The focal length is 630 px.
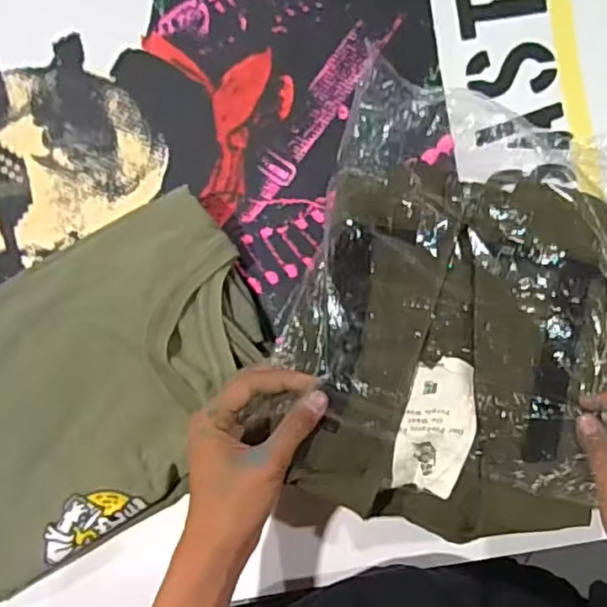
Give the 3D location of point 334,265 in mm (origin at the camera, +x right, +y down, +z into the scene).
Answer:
(27, -26, 496)

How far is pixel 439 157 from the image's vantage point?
563mm

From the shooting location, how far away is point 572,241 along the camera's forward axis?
1.572ft

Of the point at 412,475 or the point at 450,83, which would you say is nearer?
the point at 412,475

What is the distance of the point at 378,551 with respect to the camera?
0.49m

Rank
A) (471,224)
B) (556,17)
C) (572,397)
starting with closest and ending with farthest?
(572,397), (471,224), (556,17)

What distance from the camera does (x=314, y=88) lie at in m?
0.59

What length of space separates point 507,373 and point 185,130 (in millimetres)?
346

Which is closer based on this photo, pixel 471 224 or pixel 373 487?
pixel 373 487

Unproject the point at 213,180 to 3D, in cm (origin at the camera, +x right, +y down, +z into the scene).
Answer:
(-6.9, -9.9, 59.1)

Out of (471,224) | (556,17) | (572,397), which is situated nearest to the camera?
(572,397)

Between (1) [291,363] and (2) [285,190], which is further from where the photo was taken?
(2) [285,190]

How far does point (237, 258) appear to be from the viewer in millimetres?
561

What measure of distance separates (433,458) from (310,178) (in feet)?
0.89

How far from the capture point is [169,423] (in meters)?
0.53

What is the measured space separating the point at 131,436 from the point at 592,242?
397mm

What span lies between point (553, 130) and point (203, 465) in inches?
15.88

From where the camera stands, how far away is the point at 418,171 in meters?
0.52

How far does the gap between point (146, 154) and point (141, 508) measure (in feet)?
0.97

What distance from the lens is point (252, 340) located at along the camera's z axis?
53.9 cm

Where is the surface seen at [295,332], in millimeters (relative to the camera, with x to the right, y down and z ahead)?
(-3, 24, 483)

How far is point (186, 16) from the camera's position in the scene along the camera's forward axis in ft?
1.99

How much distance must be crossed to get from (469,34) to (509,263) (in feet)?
0.71
